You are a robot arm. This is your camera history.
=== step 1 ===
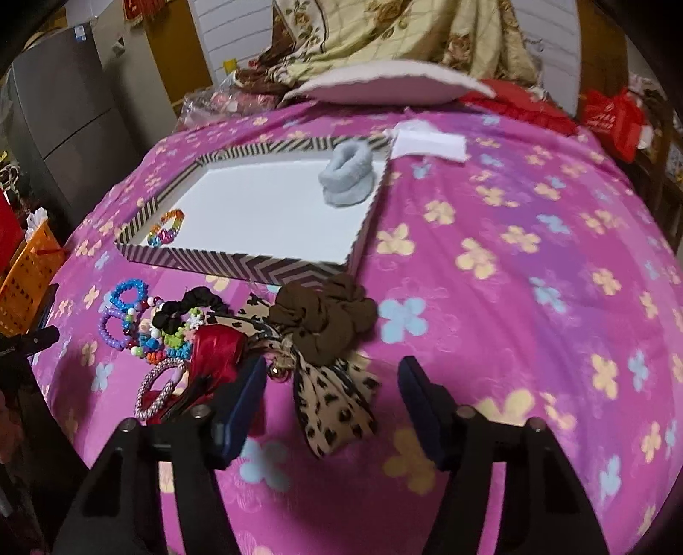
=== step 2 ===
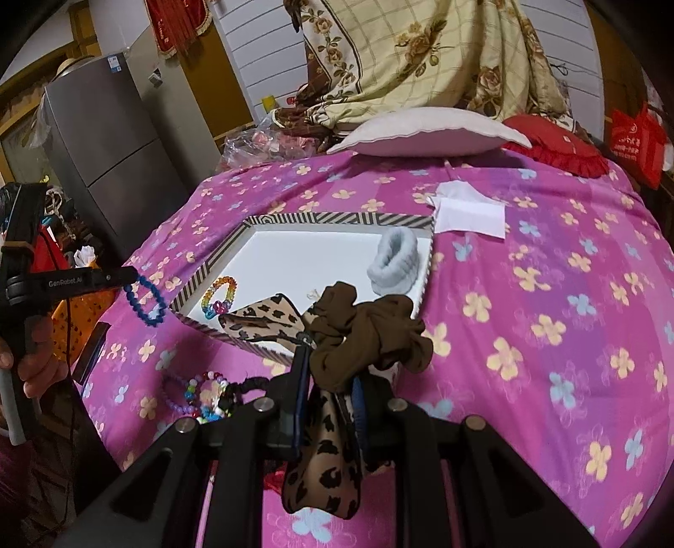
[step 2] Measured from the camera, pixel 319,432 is 9 cm away.
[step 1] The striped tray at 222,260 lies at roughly 20 cm from the camera.
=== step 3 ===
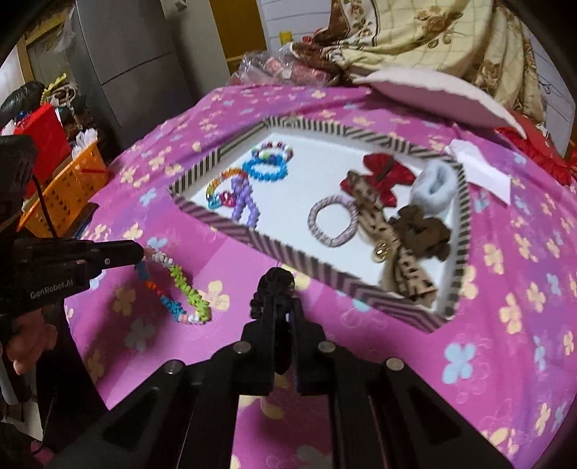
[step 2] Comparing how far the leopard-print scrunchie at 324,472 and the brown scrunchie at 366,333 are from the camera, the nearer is the leopard-print scrunchie.
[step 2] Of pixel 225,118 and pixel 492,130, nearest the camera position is pixel 492,130.
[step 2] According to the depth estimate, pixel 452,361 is 21 cm from the camera.
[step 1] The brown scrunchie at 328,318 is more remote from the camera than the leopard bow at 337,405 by 3 cm.
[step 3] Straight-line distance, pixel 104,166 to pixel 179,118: 31 cm.
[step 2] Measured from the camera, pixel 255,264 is 40 cm away.
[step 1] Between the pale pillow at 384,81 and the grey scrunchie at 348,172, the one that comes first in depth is the grey scrunchie.
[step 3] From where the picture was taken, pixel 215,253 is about 23 cm away.
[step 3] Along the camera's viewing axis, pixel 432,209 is 17 cm out.
